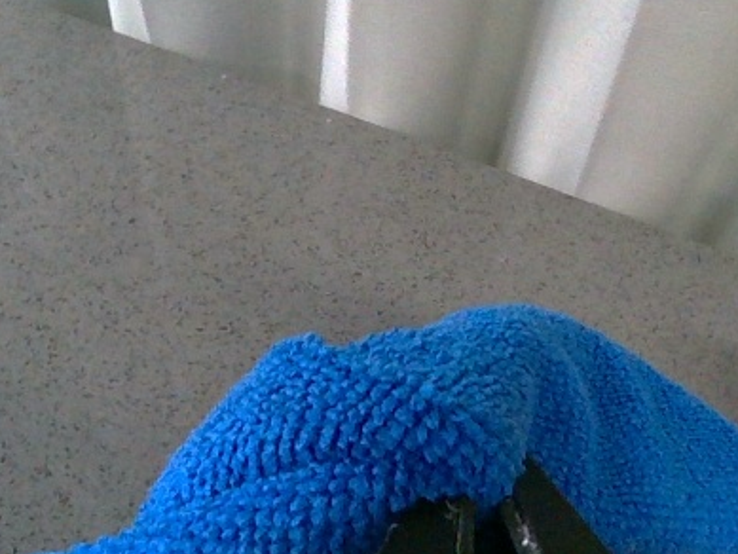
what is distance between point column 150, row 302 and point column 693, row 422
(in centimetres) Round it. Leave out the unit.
30
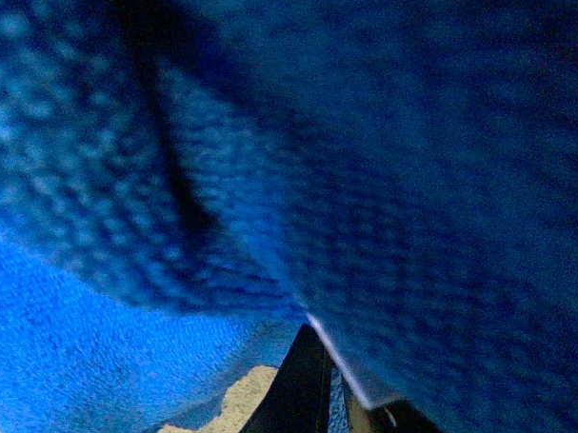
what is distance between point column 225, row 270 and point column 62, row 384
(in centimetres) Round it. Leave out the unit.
6
